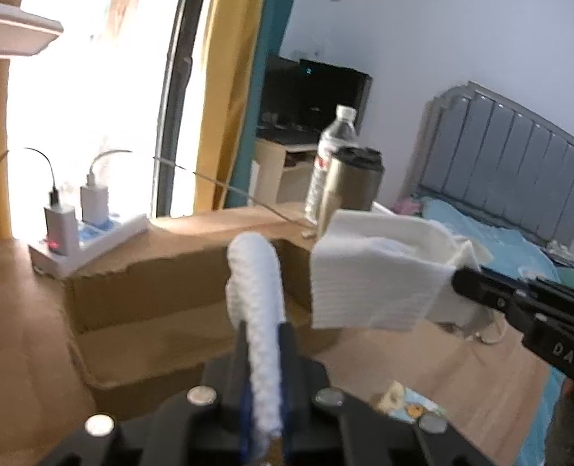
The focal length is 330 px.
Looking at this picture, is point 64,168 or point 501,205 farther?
point 501,205

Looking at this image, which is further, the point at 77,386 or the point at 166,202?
the point at 166,202

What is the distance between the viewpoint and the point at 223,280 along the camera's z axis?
0.338 metres

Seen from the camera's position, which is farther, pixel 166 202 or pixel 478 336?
pixel 166 202

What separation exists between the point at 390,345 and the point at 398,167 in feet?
6.645

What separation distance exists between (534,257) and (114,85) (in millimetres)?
2494

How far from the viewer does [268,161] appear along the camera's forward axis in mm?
1400

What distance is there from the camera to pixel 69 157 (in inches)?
53.15

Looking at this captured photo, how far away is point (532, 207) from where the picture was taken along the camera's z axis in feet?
6.327

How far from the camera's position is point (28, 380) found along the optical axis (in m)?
0.201

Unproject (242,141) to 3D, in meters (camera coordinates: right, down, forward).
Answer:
(-0.163, -0.344, 1.209)

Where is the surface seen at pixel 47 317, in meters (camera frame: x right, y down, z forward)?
(-0.250, 0.086, 0.275)

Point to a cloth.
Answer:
[258, 290]

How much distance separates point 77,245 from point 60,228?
1.40 inches

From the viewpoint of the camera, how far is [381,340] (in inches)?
14.65

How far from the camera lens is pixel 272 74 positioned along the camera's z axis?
1673mm

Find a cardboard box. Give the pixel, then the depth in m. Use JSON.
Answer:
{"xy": [167, 290], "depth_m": 0.304}

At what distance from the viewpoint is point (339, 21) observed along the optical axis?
189.8 centimetres

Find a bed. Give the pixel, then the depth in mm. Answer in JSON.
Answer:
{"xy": [496, 235], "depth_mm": 1766}

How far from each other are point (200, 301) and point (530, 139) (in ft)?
7.891
